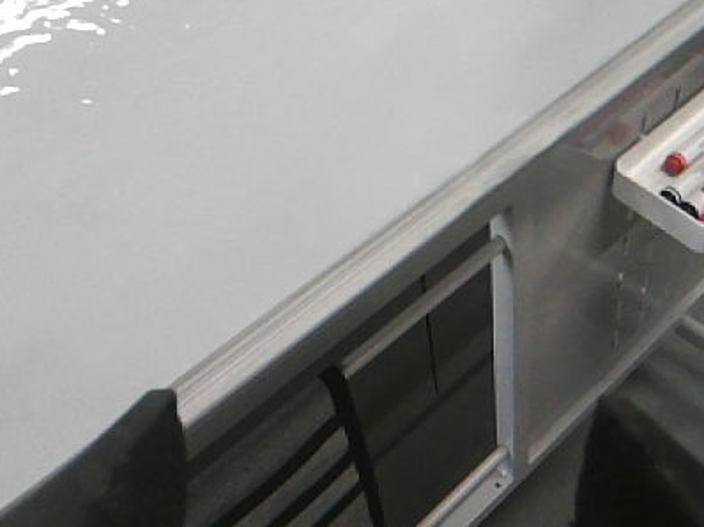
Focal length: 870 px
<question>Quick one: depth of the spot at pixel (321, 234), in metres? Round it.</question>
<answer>~0.38m.</answer>
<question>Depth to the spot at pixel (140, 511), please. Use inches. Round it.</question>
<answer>~4in.</answer>
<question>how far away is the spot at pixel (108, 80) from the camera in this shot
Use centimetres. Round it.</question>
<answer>~33cm.</answer>
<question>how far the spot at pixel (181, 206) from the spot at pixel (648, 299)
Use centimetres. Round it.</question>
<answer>~56cm.</answer>
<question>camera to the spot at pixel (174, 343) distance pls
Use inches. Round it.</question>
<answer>~14in.</answer>
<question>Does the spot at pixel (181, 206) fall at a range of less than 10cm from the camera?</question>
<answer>No.</answer>
